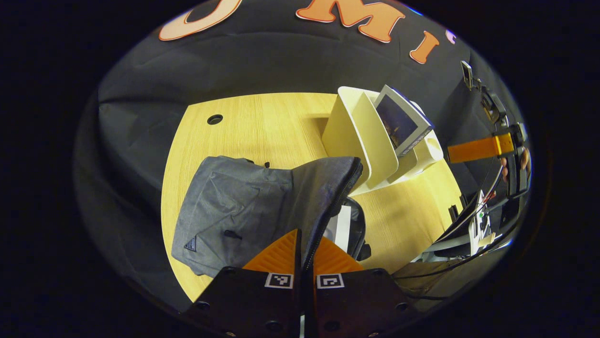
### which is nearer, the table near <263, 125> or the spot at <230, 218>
spot at <230, 218>

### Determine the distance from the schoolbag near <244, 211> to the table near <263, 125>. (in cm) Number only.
29.3

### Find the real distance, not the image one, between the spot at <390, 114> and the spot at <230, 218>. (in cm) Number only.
45.8

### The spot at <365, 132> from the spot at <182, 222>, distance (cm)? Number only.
49.1

